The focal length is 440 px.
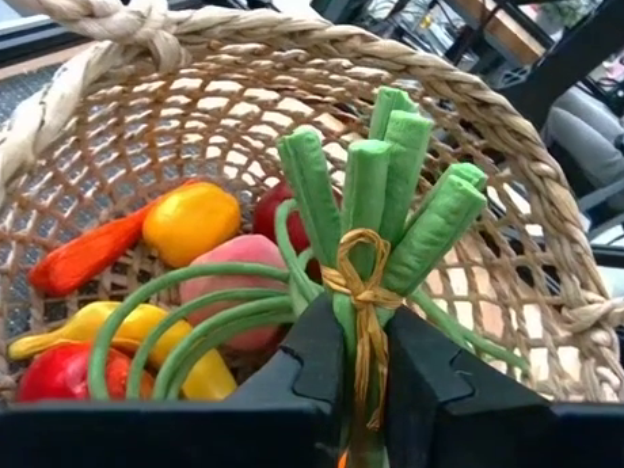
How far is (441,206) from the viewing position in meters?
0.090

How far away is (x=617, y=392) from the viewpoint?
0.640 ft

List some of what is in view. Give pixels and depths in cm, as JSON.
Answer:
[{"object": "green bean stalks", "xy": [383, 181], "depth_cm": 9.1}]

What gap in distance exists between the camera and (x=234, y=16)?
0.168m

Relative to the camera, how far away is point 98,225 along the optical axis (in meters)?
0.303

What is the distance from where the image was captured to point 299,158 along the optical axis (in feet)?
0.315

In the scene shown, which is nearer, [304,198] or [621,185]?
[304,198]

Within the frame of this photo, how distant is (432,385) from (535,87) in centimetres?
45.4

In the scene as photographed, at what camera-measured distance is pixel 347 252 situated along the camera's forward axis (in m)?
0.093

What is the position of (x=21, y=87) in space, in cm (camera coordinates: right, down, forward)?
(-24.6, -12.4, 37.6)

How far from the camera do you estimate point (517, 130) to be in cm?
21.4

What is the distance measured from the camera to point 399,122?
0.309ft

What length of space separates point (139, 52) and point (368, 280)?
11.5 cm

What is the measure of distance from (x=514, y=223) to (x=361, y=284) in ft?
0.667

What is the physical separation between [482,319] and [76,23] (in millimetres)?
266

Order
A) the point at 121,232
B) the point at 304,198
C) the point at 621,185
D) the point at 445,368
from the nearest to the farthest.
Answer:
the point at 445,368, the point at 304,198, the point at 121,232, the point at 621,185

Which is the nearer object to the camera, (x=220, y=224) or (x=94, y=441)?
(x=94, y=441)

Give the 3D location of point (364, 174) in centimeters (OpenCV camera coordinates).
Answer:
(1.1, -1.2, 8.8)
